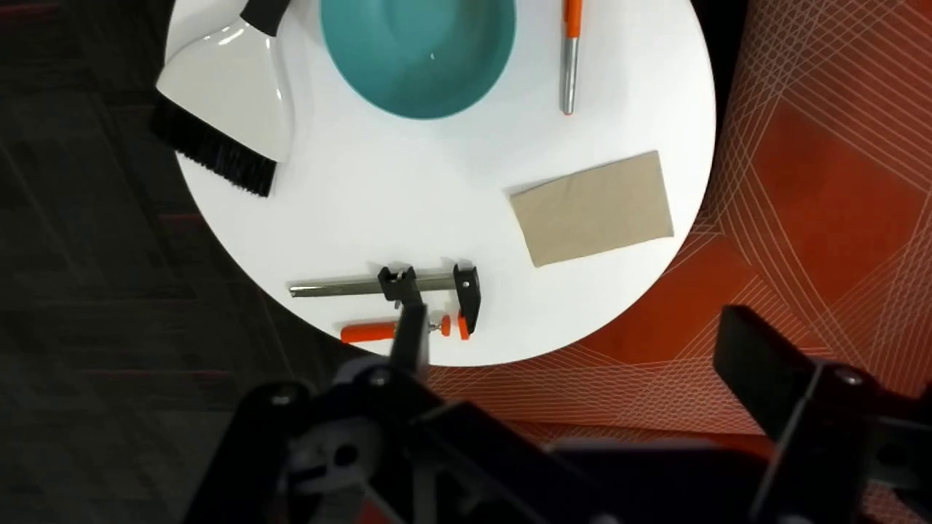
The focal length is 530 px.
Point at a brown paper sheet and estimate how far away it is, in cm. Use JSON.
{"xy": [594, 209], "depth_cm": 61.3}
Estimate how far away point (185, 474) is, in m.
2.33
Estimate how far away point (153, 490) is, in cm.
243.4
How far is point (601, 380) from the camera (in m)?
1.13
